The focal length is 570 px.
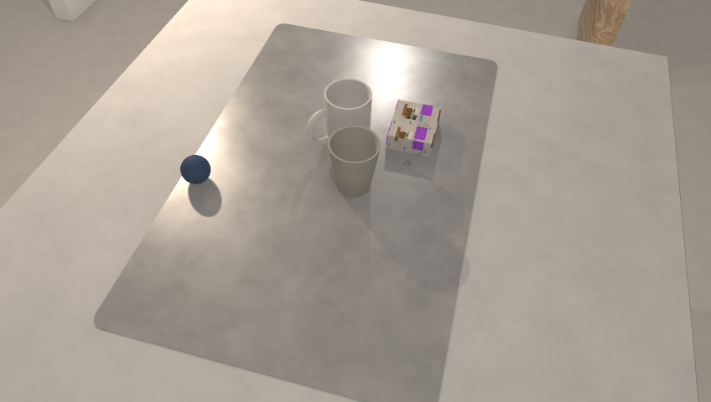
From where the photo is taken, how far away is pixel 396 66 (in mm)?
1026

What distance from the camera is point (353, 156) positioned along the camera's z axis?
83.5 cm

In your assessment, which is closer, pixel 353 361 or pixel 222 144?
pixel 353 361

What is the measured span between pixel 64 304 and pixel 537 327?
0.590 metres

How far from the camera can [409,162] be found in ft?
2.845

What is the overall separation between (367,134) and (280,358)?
0.328 m

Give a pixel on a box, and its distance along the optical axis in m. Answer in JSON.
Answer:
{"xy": [413, 128], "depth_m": 0.881}

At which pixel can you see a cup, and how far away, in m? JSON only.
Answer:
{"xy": [354, 150], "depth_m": 0.828}

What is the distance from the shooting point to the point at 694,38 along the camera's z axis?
2.366 m

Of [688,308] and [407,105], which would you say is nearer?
[688,308]

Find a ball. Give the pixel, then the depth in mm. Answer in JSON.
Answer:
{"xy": [195, 169], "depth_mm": 806}

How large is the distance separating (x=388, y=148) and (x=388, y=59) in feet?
0.761

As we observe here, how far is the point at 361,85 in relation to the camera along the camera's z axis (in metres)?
0.846

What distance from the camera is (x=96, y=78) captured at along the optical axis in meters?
2.119

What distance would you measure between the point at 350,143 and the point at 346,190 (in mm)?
68

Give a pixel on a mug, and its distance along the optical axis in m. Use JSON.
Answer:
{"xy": [340, 116], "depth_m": 0.817}

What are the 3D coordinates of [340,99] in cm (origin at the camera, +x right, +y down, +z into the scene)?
(-2.3, -15.7, 87.4)

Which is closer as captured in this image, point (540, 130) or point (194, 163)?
point (194, 163)

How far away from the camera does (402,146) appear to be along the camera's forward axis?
34.63 inches

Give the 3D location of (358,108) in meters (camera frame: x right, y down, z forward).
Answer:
(0.004, -0.132, 0.808)

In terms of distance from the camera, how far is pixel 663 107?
0.971 metres
